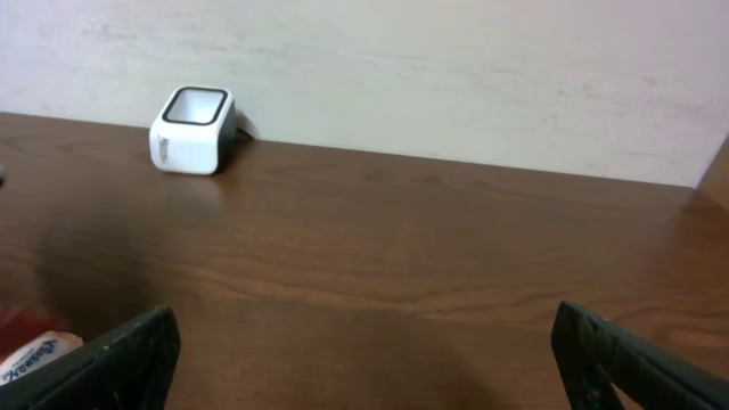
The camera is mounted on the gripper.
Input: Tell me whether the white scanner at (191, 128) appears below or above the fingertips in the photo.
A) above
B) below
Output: A
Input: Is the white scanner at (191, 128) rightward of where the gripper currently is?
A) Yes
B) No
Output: B
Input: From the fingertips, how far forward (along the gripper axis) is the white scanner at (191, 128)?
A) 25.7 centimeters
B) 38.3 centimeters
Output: B
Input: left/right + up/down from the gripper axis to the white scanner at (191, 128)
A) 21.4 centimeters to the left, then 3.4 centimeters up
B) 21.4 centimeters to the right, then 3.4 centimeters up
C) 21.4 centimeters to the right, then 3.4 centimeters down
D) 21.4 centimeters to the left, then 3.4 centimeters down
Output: D
